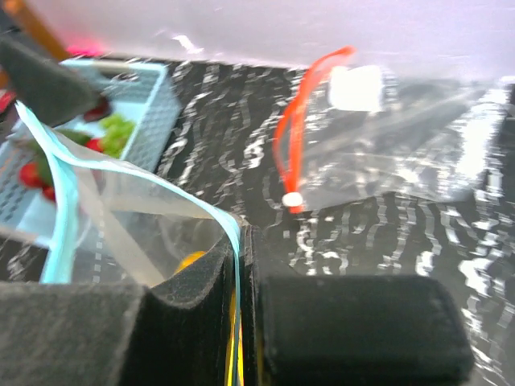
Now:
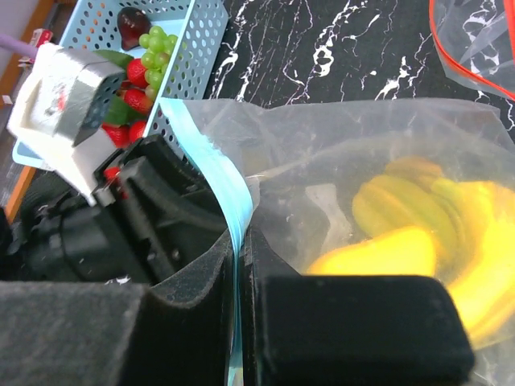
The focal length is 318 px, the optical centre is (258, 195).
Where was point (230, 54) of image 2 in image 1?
[177, 140]
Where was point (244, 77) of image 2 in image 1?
[187, 161]
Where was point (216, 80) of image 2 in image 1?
[164, 160]
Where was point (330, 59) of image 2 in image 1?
[259, 155]
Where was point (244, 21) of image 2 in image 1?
[192, 113]
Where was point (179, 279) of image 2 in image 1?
on the gripper
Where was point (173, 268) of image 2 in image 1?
hidden
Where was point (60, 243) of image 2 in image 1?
hidden
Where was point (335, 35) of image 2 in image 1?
[263, 136]
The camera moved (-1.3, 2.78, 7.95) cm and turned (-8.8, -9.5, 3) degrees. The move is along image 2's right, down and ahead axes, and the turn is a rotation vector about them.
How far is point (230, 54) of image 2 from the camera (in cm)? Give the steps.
Match in image 1: (177, 140)
Lens distortion: small
Without the rotation = (177, 140) rotated by (8.8, 9.5, -3) degrees = (225, 93)
Shift in y = 93 − 54 = 39 px
Pixels from centre = 93 − 195 = -102 px
Depth = (focal length × move down − pixels from centre × move ahead) ÷ shift = (318 × 2.78 − (-102) × 7.95) ÷ 39 = (884.04 − (-810.9)) ÷ 39 = 1694.94 ÷ 39 = 43.5 cm
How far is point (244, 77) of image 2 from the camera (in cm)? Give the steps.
Match in image 1: (187, 161)
Lens distortion: small
Without the rotation = (187, 161) rotated by (8.8, 9.5, -3) degrees = (237, 114)
Shift in y = 114 − 77 = 37 px
Pixels from centre = 114 − 195 = -81 px
Depth = (focal length × move down − pixels from centre × move ahead) ÷ shift = (318 × 2.78 − (-81) × 7.95) ÷ 37 = (884.04 − (-643.95)) ÷ 37 = 1527.99 ÷ 37 = 41.3 cm
